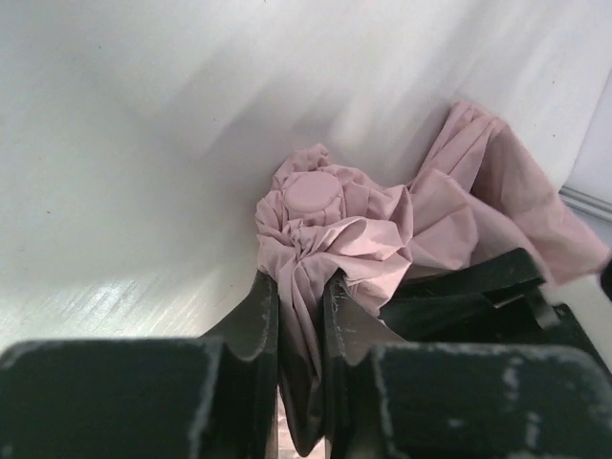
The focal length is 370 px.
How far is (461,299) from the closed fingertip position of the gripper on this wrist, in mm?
85

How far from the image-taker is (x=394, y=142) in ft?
0.623

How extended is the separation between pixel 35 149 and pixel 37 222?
18mm

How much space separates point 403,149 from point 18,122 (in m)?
0.166

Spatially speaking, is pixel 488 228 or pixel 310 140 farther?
pixel 488 228

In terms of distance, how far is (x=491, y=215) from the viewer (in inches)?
7.57

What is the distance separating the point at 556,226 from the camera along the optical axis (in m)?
0.199

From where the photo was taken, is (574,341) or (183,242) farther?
(574,341)

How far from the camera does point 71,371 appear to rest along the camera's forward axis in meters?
0.033

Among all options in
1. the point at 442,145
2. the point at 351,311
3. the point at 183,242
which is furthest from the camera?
the point at 442,145

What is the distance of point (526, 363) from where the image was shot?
1.29 inches

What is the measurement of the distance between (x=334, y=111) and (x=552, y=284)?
14.9cm

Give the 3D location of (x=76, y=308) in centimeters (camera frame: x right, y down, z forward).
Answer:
(-6.7, 2.3, 10.6)

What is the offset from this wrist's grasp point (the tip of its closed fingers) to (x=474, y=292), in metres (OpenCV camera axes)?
(0.082, 0.014, 0.031)

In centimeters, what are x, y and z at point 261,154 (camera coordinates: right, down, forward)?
(-1.7, -2.5, 13.0)

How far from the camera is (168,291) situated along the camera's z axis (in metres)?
0.128

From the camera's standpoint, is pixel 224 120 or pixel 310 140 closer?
pixel 224 120

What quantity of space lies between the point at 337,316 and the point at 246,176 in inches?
2.41

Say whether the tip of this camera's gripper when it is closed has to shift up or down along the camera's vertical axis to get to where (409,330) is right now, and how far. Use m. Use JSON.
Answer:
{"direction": "down", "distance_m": 0.037}

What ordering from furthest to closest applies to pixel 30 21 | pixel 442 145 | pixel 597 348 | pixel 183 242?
pixel 442 145
pixel 597 348
pixel 183 242
pixel 30 21

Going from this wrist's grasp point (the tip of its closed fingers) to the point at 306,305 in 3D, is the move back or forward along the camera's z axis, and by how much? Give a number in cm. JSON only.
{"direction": "back", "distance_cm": 3.7}

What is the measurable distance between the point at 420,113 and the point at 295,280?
12.7 centimetres

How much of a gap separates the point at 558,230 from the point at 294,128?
15.7cm

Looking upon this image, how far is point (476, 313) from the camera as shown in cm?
19.2

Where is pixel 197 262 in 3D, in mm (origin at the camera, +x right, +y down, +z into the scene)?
(-40, 12, 132)

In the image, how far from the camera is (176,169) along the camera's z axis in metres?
0.109

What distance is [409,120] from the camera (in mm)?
191
